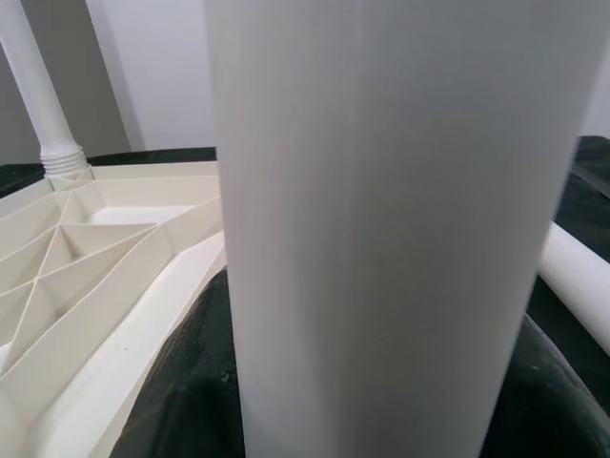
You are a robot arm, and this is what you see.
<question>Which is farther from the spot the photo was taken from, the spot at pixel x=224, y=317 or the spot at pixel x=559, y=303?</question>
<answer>the spot at pixel x=559, y=303</answer>
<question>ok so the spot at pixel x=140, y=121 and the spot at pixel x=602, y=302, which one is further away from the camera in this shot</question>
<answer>the spot at pixel x=140, y=121</answer>
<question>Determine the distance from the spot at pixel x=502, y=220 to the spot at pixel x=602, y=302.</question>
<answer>18.3 cm</answer>
